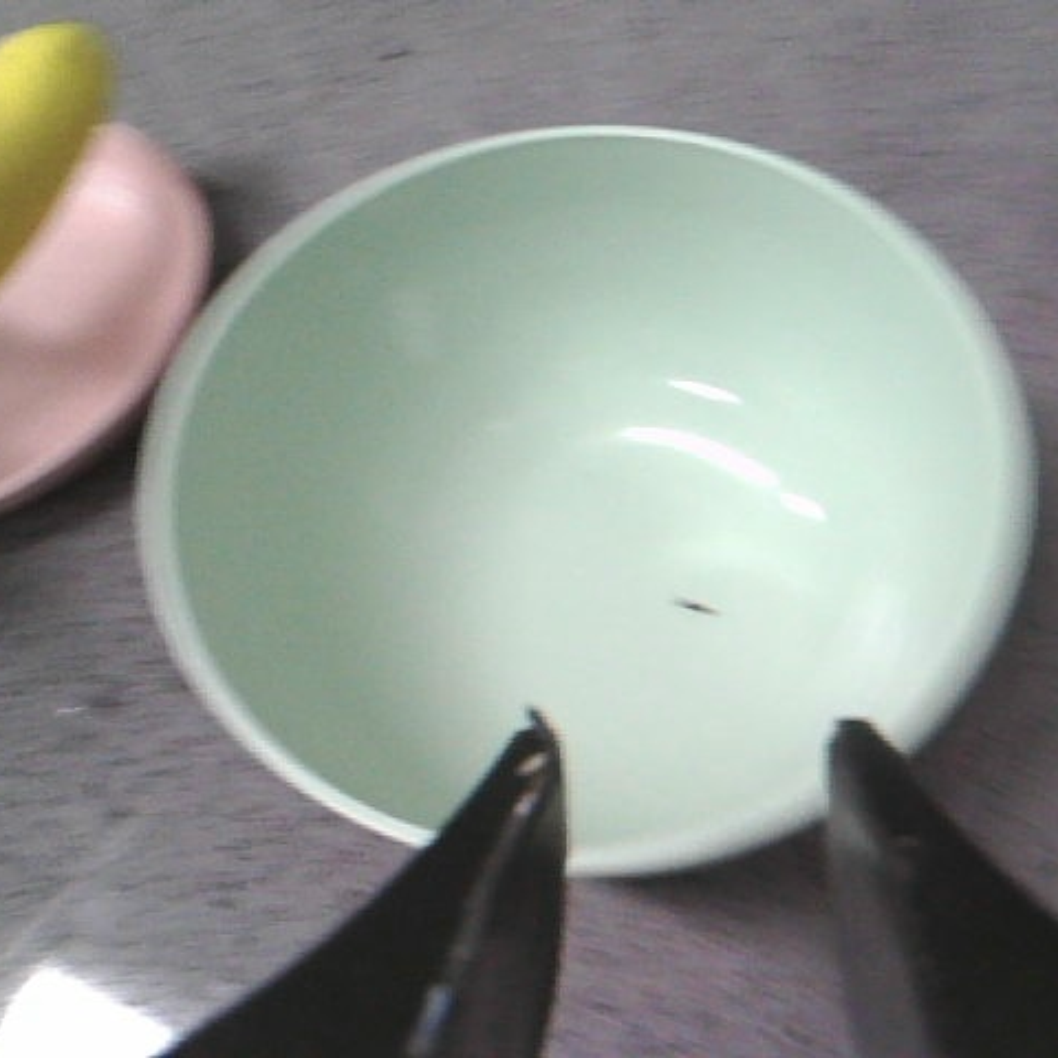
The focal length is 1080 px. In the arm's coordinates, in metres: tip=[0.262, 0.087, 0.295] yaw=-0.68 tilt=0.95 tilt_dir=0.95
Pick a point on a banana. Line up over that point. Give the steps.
Banana: at (40, 82)
Where the gripper would land: (752, 1037)
Offset right in the picture ≈ -0.170 m
Offset up in the picture ≈ 0.219 m
Picture right, in the arm's axes = (cos(yaw), sin(yaw)) = (cos(-0.68), sin(-0.68)) = (0.778, -0.629)
Picture up, in the arm's axes = (-sin(yaw), cos(yaw)) = (0.629, 0.778)
Move = offset right · picture right + offset up · picture up = -0.170 · (0.778, -0.629) + 0.219 · (0.629, 0.778) = (0.005, 0.277) m
Target = tip + move = (0.262, 0.087) + (0.005, 0.277) = (0.267, 0.364) m
Length of the move = √(0.005² + 0.277²) = 0.277 m
Lined up before the move (within 0.02 m)? 0.277 ≥ 0.02, so no
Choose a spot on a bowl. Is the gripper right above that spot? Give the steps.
Bowl: at (618, 430)
Where the gripper would land: (752, 1037)
Offset right in the picture ≈ -0.031 m
Offset up in the picture ≈ 0.169 m
Picture right, in the arm's axes = (cos(yaw), sin(yaw)) = (cos(-0.68), sin(-0.68)) = (0.778, -0.629)
Picture up, in the arm's axes = (-sin(yaw), cos(yaw)) = (0.629, 0.778)
Move = offset right · picture right + offset up · picture up = -0.031 · (0.778, -0.629) + 0.169 · (0.629, 0.778) = (0.082, 0.151) m
Target = tip + move = (0.262, 0.087) + (0.082, 0.151) = (0.344, 0.238) m
Length of the move = √(0.082² + 0.151²) = 0.172 m
Lined up (within 0.02 m)? 0.172 ≥ 0.02, so no
